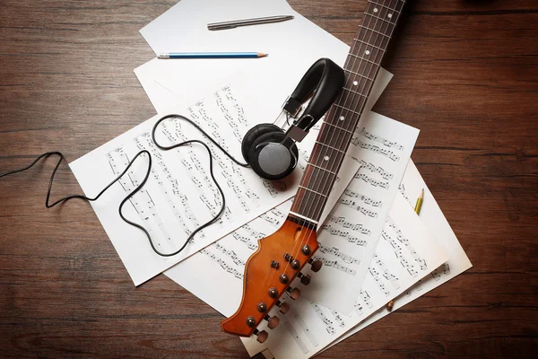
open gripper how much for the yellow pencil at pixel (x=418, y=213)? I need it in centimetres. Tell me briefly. The yellow pencil at pixel (x=418, y=213) is roughly 0.6 centimetres across.
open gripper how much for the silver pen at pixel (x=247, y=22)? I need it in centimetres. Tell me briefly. The silver pen at pixel (x=247, y=22) is roughly 1.0 centimetres across.
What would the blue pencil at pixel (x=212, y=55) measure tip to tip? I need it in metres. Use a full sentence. From one end to the other, the blue pencil at pixel (x=212, y=55) is roughly 0.171 metres.
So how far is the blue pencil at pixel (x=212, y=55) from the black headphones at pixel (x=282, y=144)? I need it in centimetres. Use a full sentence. Taking depth into account, the blue pencil at pixel (x=212, y=55) and the black headphones at pixel (x=282, y=144) are 19.9 centimetres apart.
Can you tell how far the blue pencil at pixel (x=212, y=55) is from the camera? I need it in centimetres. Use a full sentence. The estimated depth of the blue pencil at pixel (x=212, y=55) from the camera is 112.1 centimetres.
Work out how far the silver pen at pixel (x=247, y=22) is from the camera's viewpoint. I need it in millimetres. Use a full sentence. From where the picture was taken, the silver pen at pixel (x=247, y=22) is about 1128 millimetres away.
